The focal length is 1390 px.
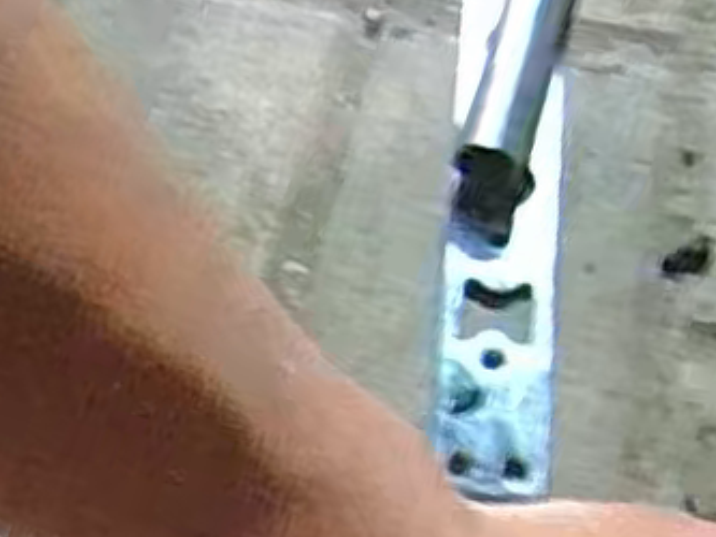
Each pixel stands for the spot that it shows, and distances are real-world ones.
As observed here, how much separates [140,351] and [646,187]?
23.7cm

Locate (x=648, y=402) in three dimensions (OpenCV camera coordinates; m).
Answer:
(0.075, 0.035, 0.357)

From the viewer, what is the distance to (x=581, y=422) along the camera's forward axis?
354mm

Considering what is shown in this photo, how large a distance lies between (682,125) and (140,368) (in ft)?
0.839

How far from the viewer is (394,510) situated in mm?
213

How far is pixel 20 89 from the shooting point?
0.602 feet

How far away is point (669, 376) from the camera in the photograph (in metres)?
0.360

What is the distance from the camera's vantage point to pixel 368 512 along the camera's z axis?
0.209 metres

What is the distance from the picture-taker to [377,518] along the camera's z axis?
0.210m

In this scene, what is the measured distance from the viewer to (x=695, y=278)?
14.76 inches

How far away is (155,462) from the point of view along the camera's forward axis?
0.192m

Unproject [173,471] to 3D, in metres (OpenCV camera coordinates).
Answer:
(-0.025, 0.028, 0.192)

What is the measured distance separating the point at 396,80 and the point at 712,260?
0.110 m

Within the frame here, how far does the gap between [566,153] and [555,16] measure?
0.173ft

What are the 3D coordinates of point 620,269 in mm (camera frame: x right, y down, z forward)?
(72, 0, 379)

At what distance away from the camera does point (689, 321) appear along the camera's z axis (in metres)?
0.369

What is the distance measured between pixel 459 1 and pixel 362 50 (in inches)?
1.33

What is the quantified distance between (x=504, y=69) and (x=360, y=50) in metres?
0.045
